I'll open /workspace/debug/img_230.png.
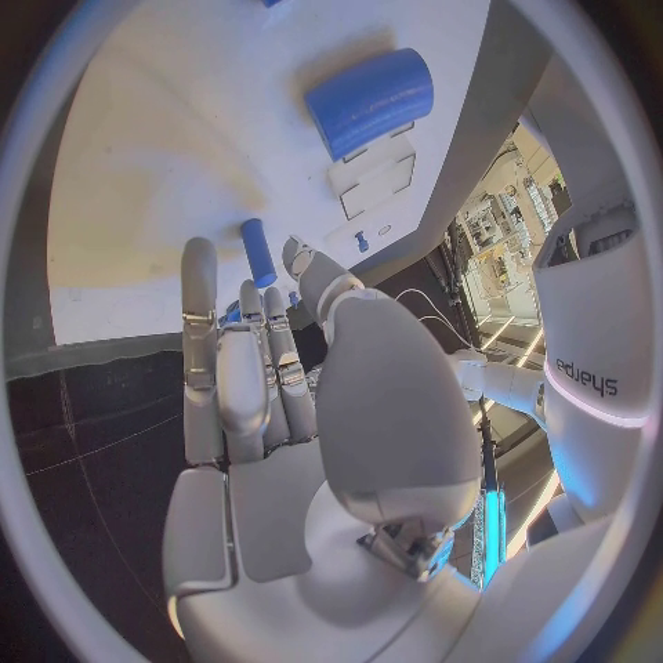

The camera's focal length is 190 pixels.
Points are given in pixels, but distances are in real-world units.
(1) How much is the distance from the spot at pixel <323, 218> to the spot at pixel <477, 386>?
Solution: approx. 51.9 centimetres
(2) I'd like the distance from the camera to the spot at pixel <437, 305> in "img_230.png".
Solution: approx. 69.3 centimetres
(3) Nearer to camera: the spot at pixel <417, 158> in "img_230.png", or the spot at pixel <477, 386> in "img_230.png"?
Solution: the spot at pixel <417, 158> in "img_230.png"
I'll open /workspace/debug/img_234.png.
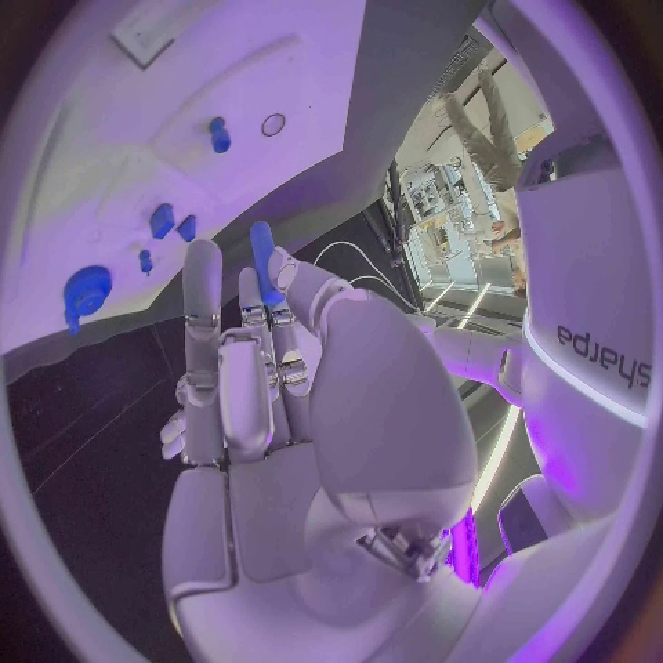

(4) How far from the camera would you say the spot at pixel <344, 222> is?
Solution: approx. 63.1 centimetres
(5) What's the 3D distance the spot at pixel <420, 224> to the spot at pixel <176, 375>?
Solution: approx. 340.9 centimetres
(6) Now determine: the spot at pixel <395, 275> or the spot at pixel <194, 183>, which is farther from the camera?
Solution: the spot at pixel <395, 275>
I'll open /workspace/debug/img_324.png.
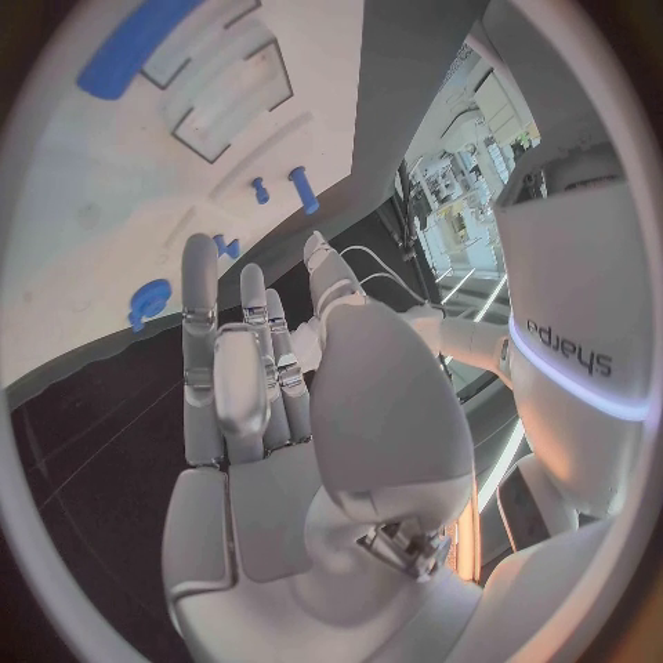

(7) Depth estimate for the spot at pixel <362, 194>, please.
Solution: approx. 40.8 centimetres
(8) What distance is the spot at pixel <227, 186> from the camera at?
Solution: approx. 14.4 centimetres
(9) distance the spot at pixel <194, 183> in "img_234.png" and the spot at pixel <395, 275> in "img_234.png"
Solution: approx. 67.9 centimetres
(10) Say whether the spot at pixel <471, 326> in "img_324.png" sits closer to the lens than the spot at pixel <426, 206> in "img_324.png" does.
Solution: yes
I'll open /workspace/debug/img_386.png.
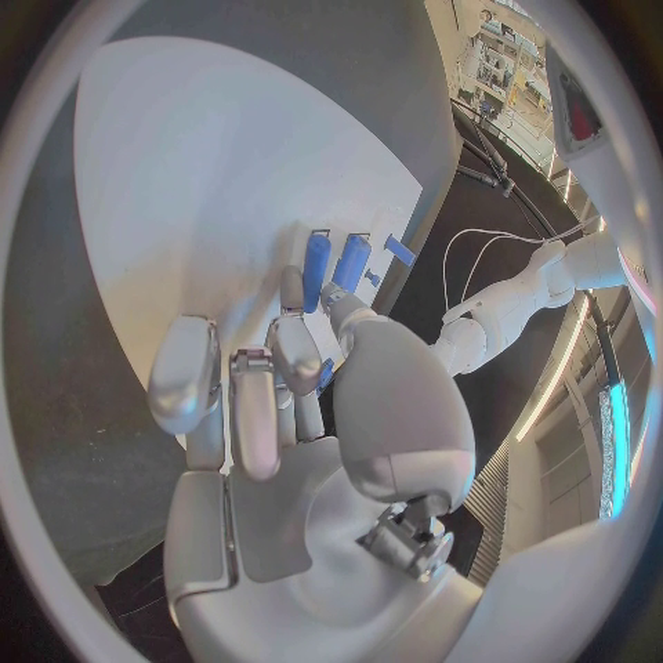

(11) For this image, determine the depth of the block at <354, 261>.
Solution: approx. 14.8 centimetres
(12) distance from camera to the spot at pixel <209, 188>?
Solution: approx. 6.2 centimetres
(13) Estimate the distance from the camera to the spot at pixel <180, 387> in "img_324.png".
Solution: approx. 67.4 centimetres
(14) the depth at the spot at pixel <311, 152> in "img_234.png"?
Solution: approx. 19.3 centimetres
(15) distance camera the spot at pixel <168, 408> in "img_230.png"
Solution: approx. 54.8 centimetres
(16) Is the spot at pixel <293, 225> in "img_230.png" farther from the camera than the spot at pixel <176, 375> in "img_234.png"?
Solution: no
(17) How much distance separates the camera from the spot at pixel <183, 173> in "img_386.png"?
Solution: approx. 5.0 centimetres
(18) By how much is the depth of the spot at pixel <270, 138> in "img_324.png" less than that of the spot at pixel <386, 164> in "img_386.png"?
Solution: 2.8 centimetres
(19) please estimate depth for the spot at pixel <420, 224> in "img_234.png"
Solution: approx. 266.9 centimetres
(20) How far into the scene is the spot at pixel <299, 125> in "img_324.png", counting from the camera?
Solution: approx. 12.7 centimetres
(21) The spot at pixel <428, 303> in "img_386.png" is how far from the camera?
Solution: approx. 61.0 centimetres
